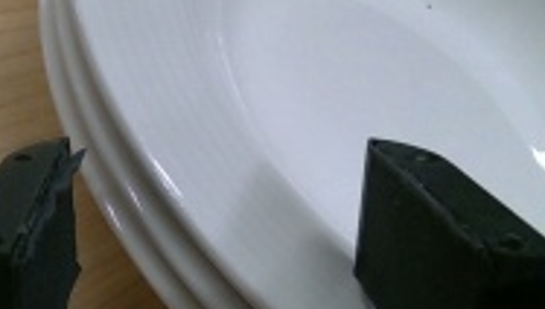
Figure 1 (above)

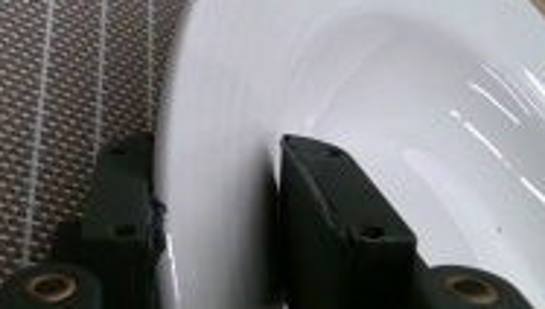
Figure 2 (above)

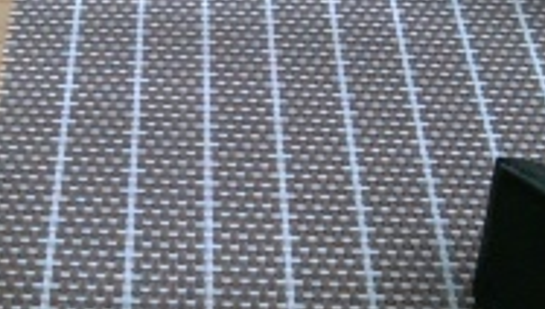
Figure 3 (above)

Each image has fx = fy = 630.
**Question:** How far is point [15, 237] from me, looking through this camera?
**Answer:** 9.8 centimeters

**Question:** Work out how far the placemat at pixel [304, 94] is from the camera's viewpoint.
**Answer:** 12.0 centimeters

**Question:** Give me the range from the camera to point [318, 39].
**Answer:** 12.7 centimeters

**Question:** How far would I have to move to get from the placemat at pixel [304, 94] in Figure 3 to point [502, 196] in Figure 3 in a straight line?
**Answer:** 4.2 centimeters

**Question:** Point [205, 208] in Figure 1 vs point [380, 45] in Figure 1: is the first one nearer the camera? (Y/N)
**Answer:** Y

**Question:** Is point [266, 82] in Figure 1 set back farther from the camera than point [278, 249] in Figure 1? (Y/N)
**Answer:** Y

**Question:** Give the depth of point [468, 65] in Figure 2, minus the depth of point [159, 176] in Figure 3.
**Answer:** 8.8 centimeters

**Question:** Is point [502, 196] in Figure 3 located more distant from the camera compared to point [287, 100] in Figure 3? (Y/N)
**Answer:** N

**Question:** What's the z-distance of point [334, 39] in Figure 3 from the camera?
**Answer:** 12.8 centimeters

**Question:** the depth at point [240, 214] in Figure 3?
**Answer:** 10.6 centimeters

